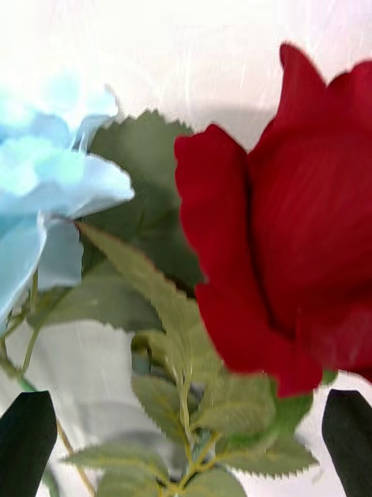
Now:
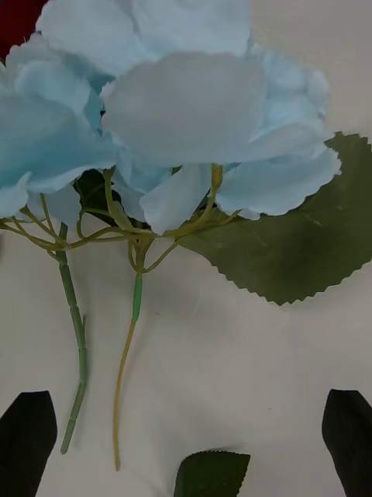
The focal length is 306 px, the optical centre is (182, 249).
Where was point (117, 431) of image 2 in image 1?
out of view
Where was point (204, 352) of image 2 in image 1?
[141, 427]
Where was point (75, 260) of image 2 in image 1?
out of view
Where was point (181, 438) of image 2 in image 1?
out of view
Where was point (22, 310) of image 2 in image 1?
out of view
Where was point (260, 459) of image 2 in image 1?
out of view
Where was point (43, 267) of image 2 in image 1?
out of view
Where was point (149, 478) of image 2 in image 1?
out of view
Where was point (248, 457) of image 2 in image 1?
out of view
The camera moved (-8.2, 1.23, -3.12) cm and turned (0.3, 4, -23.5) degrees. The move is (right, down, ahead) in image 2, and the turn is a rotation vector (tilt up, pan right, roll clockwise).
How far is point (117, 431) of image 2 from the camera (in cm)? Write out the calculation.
Match in image 1: out of view, so can't triangulate
Depth ≈ 22.5 cm
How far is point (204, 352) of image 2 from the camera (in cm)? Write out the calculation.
Match in image 1: (141, 427)
Lens distortion: small
With the camera's turn undone = (141, 427) rotated by (-0.3, -4, 23.5) degrees = (50, 396)
Parallax in x = 50 − 204 = -154 px
Pixels from centre = 50 − 182 = -132 px
Depth = (focal length × move right − pixels from centre × move ahead) / parallax = (306 × (-8.2) − (-132) × (-3.12)) / (-154) = (-2509.2 − 411.84) / (-154) = -2921.04 / (-154) = 19.0 cm
